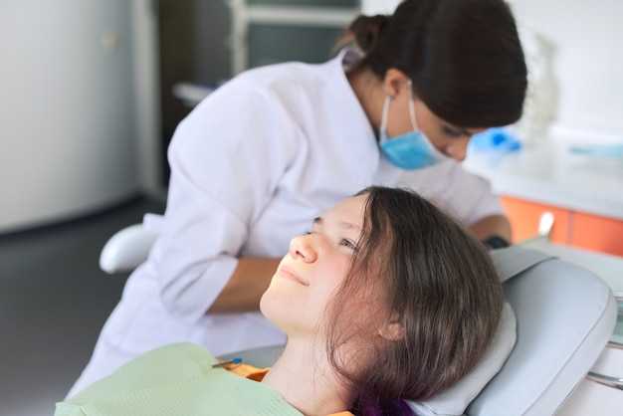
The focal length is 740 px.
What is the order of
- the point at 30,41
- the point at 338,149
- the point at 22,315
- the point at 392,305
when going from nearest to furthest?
the point at 392,305
the point at 338,149
the point at 22,315
the point at 30,41

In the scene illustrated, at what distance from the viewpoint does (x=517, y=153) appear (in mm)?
2330

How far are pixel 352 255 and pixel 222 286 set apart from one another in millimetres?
369

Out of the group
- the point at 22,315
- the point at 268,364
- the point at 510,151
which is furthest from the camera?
the point at 22,315

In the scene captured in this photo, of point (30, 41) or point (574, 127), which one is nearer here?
point (574, 127)

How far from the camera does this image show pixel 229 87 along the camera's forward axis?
1354 millimetres

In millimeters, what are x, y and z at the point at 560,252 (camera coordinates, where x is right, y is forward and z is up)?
(477, 1422, -85)

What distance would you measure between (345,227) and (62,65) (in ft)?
10.6

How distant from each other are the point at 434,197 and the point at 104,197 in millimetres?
3172

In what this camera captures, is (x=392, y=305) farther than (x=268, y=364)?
No

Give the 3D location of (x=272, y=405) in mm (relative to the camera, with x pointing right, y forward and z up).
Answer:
(-53, 1008, -268)

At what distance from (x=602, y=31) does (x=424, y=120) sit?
1.35 meters

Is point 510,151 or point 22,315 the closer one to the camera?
point 510,151

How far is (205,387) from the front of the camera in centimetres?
106

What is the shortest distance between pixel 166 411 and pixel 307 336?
216mm

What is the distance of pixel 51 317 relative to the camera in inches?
120

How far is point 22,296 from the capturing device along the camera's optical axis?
3230 mm

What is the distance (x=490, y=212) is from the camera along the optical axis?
1669 mm

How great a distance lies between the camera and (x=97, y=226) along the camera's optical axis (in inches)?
162

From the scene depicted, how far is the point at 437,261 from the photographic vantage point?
40.8 inches

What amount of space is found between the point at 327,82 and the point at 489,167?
864mm

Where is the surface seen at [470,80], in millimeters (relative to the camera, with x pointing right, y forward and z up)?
(269, 1258, 216)

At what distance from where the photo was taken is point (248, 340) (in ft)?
4.61
